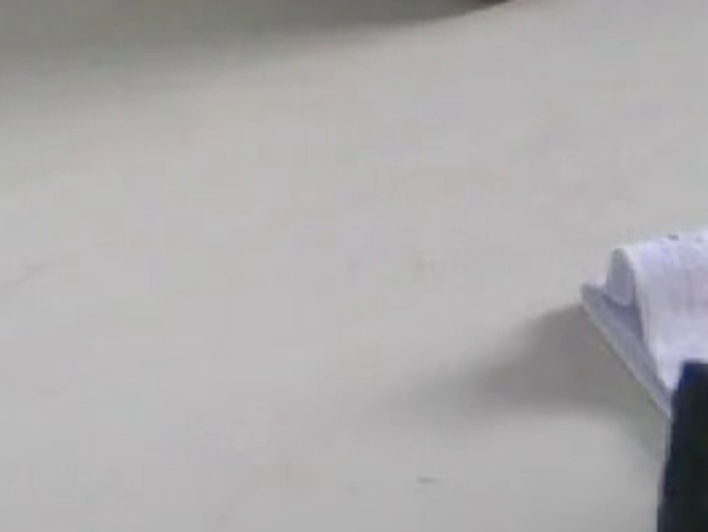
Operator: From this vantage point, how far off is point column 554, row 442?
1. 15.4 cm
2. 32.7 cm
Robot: 2
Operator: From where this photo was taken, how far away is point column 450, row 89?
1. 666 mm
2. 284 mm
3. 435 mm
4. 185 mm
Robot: 3
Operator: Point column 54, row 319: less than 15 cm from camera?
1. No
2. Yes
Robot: 1
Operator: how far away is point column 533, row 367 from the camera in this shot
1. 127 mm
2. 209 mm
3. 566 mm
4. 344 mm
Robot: 4
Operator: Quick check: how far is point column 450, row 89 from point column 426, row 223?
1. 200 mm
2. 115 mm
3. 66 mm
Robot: 3
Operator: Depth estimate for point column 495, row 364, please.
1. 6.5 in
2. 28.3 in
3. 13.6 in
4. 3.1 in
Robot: 3
